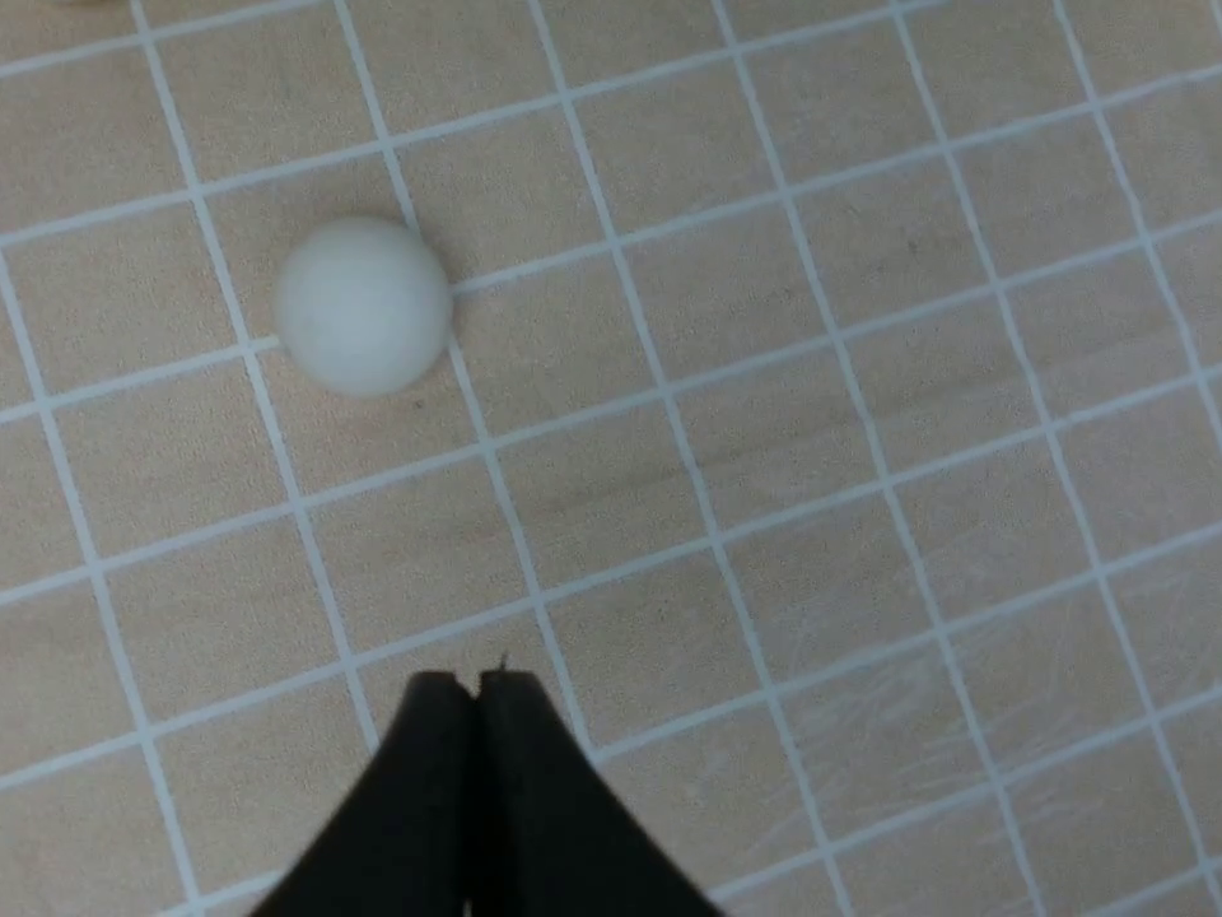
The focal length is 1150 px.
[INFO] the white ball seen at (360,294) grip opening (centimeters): 3.9
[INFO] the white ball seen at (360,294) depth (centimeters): 24.4
